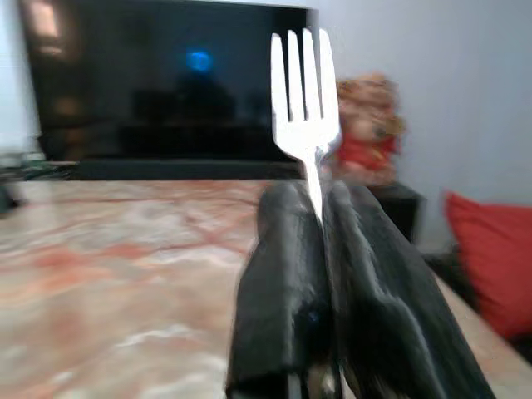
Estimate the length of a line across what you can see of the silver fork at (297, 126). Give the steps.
True size ≈ 2.3 cm
Edges: (274, 128), (339, 124)
Size in the image = √((339 − 274)² + (128 − 124)²) = 65 px
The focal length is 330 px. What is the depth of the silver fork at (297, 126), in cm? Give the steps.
Distance from the camera = focal length × true size / size in the image = 330 × 2.3 / 65 = 11.7 cm
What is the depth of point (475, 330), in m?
0.339
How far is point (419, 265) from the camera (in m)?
0.065
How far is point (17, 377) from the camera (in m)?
0.282
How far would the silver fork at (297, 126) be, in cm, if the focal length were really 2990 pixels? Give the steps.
Distance from the camera = focal length × true size / size in the image = 2990 × 2.3 / 65 = 105.8 cm
